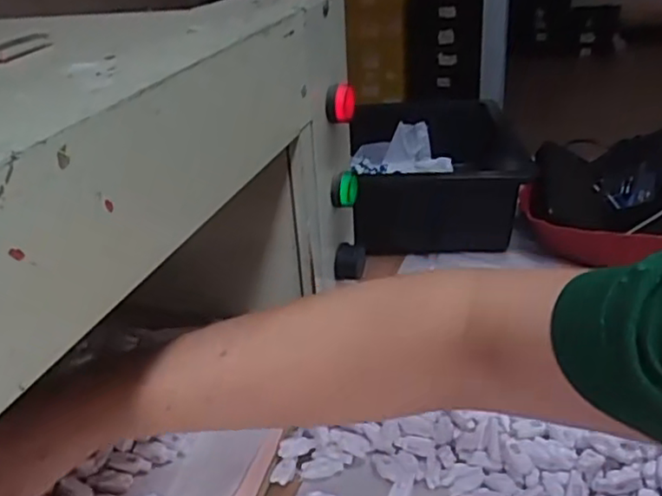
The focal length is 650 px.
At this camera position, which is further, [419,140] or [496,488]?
[419,140]

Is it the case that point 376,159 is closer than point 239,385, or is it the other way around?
point 239,385

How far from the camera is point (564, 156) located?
33.24 inches

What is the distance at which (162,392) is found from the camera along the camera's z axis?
33.9 centimetres

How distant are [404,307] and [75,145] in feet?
0.619

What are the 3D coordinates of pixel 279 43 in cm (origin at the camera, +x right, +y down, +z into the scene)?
(-3.1, -11.9, 38.6)

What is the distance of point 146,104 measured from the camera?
26.1 centimetres

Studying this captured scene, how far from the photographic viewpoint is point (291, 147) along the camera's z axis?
426mm

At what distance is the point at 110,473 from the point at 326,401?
0.175 m

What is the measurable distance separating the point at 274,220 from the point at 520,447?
232 mm

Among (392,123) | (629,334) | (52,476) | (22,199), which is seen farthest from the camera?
(392,123)

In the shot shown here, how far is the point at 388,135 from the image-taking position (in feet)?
3.244

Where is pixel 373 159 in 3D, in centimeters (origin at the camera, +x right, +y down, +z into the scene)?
(6.1, -13.0, 98.0)

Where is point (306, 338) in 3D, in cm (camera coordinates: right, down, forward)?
(-1.3, 4.8, 34.4)

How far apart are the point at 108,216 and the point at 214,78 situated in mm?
108

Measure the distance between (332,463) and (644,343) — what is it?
24.6 centimetres

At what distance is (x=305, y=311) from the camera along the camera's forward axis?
1.148 feet

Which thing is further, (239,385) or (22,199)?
(239,385)

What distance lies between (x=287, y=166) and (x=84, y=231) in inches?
8.65

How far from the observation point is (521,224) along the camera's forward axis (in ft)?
2.614

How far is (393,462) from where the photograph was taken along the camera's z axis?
0.443 meters

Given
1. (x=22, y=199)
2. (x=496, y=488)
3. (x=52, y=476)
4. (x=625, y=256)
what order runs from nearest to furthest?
(x=22, y=199) < (x=52, y=476) < (x=496, y=488) < (x=625, y=256)

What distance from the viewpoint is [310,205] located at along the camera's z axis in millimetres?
470
